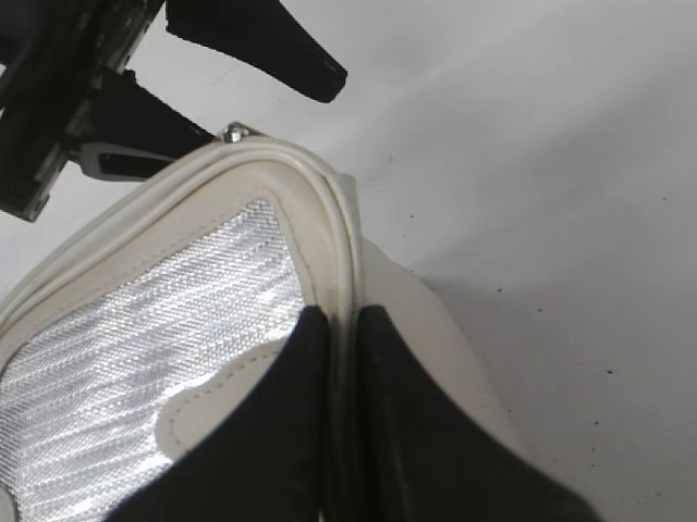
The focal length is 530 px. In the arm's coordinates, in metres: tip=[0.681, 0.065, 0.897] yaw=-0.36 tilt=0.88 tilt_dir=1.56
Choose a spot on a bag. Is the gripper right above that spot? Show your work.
Bag: pixel (164, 315)
Where the gripper would land: (450, 398)
Offset right in the image ≈ -0.053 m
Offset up in the image ≈ 0.014 m
Image right, in the arm's axes = (cos(yaw), sin(yaw)) = (cos(-0.36), sin(-0.36)) = (0.936, -0.352)
Image up, in the arm's axes = (-sin(yaw), cos(yaw)) = (0.352, 0.936)
Move = offset right · image right + offset up · image up = -0.053 · (0.936, -0.352) + 0.014 · (0.352, 0.936) = (-0.045, 0.032) m
Goal = tip + move = (0.681, 0.065) + (-0.045, 0.032) = (0.636, 0.097) m
Distance to move = √((-0.045)² + 0.032²) = 0.055 m
Lined up (within 0.02 m)? 0.055 ≥ 0.02, so no
